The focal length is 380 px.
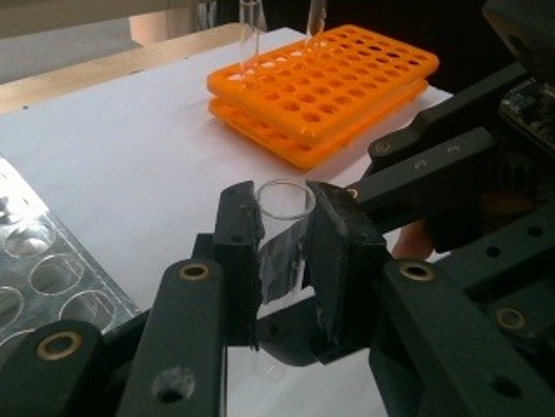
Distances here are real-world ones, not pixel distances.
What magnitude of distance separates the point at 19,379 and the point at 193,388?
0.081ft

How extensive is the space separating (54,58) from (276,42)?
1.824 metres

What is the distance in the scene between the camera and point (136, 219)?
0.855 feet

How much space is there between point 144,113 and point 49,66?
72.53 inches

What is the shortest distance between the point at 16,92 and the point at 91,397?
0.459 metres

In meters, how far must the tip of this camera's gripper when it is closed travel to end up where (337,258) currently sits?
0.033

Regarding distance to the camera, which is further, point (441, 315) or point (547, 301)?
point (547, 301)

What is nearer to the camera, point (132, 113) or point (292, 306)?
point (292, 306)

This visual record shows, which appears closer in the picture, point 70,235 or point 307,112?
point 70,235

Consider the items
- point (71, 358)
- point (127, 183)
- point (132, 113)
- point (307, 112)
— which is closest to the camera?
point (71, 358)

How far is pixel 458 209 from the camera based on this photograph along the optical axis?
0.440ft

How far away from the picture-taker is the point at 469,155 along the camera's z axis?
0.120m

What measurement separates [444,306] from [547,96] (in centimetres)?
8.6

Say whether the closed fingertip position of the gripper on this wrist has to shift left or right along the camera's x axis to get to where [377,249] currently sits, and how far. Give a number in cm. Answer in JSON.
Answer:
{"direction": "right", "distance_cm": 2.1}

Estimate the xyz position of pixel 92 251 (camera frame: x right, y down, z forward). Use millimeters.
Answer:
(-121, 28, 235)

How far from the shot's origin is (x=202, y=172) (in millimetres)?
308

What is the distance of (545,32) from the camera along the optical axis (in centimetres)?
10.0

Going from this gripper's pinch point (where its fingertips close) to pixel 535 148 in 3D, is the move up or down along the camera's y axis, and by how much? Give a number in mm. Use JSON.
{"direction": "up", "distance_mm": 19}

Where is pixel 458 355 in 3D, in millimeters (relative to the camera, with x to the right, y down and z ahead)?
(25, 21, 55)

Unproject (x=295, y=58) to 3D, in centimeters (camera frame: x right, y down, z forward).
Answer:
(1.7, -15.1, 38.1)

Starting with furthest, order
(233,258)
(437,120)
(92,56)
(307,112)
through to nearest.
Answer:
(92,56), (307,112), (437,120), (233,258)

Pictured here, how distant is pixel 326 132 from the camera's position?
29.5 centimetres

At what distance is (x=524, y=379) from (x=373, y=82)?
0.343 metres

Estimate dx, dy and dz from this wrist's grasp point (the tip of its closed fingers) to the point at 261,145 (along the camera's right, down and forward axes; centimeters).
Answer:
(-1.5, -6.0, 23.5)

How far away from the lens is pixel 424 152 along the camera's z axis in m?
0.129

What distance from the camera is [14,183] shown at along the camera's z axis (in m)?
0.169

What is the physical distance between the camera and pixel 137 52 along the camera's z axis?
502 mm
